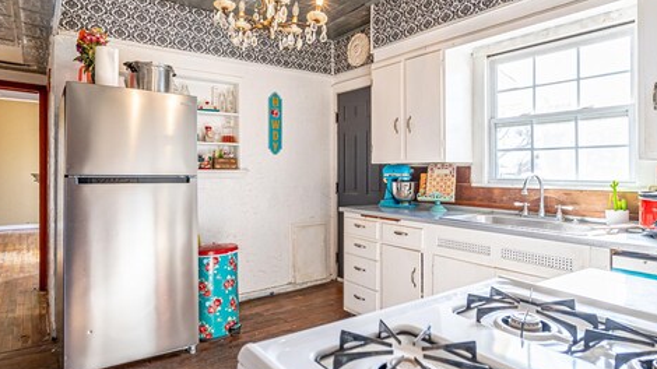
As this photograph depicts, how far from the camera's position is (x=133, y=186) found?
2.59 m

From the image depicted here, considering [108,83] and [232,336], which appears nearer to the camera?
[108,83]

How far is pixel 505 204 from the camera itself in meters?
3.15

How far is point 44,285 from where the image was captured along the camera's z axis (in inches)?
168

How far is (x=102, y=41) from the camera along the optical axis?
2715 mm

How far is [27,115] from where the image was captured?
813 centimetres

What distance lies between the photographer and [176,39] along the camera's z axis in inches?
140

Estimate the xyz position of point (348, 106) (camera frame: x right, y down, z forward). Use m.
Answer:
(0.21, -0.83, 4.41)

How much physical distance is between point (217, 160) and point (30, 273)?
310 cm

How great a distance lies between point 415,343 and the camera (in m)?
0.80

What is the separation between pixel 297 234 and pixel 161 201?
1.85 meters

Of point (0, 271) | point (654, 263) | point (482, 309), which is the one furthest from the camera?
point (0, 271)

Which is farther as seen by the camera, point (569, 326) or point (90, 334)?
point (90, 334)

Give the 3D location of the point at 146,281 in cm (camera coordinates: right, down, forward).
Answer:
(-117, 62, 266)

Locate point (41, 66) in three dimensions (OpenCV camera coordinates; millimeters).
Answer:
(-3054, -1258, 4315)

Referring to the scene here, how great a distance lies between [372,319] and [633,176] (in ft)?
7.83

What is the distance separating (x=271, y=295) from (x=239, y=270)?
43 centimetres

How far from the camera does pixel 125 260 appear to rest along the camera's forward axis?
2.59 meters

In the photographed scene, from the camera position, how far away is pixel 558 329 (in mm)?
868

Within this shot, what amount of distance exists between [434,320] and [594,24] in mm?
2574

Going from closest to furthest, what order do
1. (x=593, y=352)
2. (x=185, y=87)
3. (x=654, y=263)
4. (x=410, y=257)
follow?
1. (x=593, y=352)
2. (x=654, y=263)
3. (x=410, y=257)
4. (x=185, y=87)

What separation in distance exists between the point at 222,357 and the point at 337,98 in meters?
2.85
